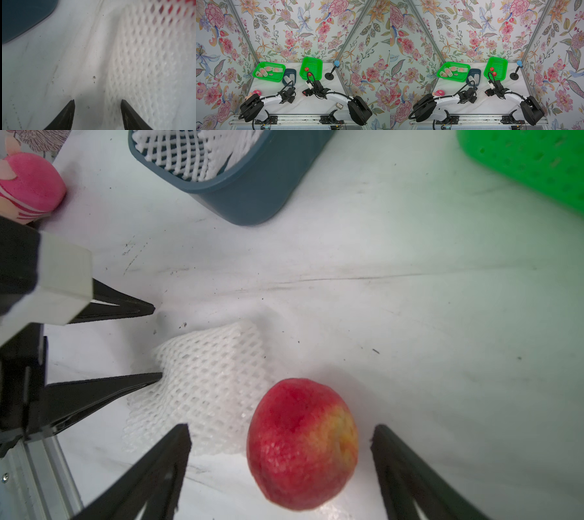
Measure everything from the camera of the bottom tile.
Which of the green basket located at 532,167 or the apple located at 301,444 is nearest the gripper's fingertips? the apple
To center the blue bin located at 253,194 on the gripper's axis, what sideways and vertical motion is required? left by 2.2 cm, up by 9.2 cm
how far till the fingertips are even with the blue bin located at 253,194 11.9 cm
